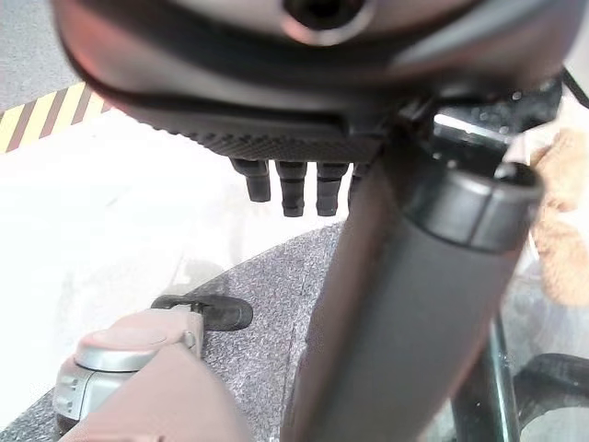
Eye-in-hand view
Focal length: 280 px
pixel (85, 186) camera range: 585 mm
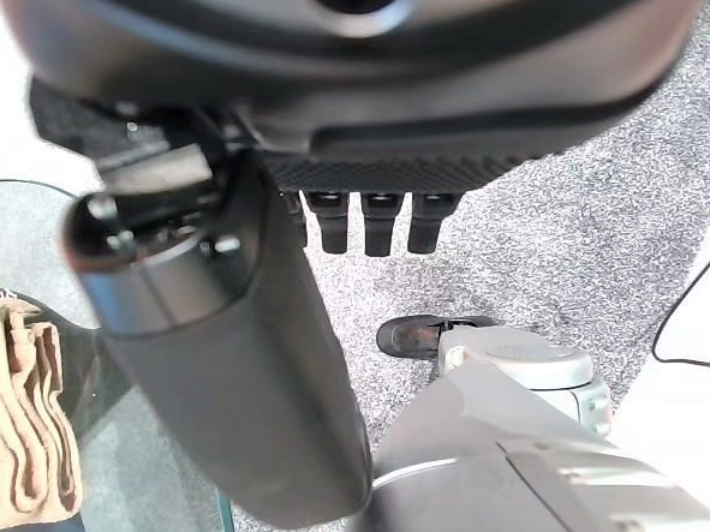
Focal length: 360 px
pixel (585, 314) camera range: 576 mm
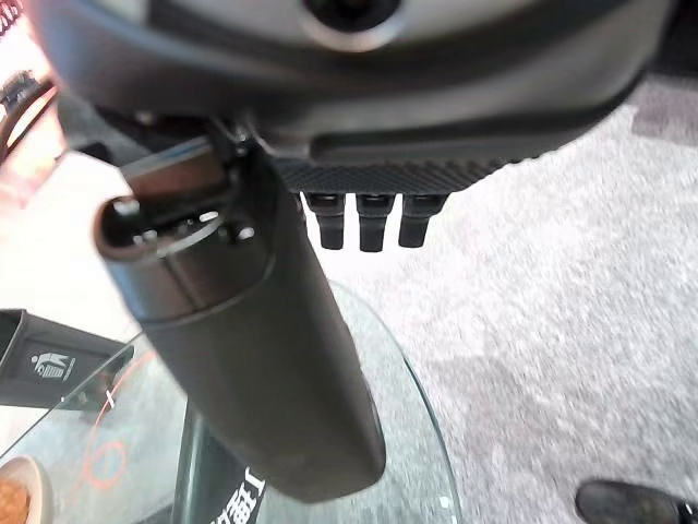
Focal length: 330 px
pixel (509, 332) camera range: 609 mm
